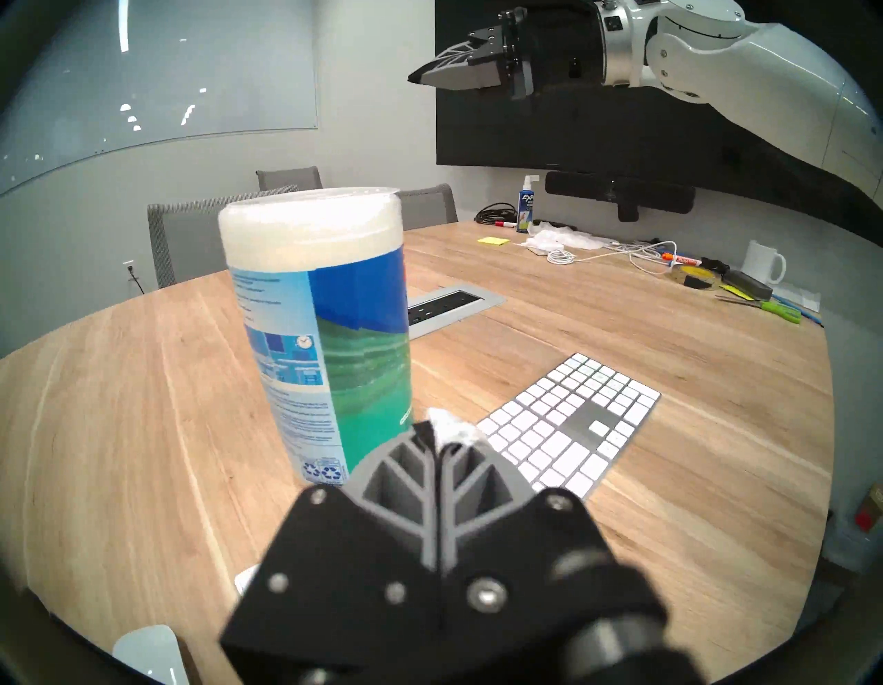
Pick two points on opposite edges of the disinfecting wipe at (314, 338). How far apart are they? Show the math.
True size ≈ 9.6 cm
Edge pixels: (250, 344), (408, 330)
Apparent size = sqrt((408 - 250)^2 + (344 - 330)^2) = 159 px
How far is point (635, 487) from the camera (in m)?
0.26
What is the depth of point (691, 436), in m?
0.30
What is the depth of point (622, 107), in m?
0.84
